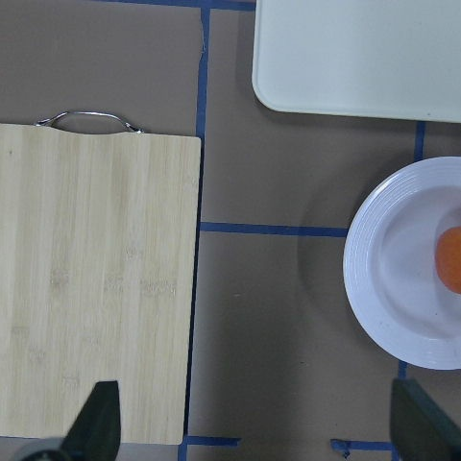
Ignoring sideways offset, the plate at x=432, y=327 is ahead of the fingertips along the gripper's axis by 31 cm.
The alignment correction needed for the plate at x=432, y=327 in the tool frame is 22 cm to the right and 8 cm down.
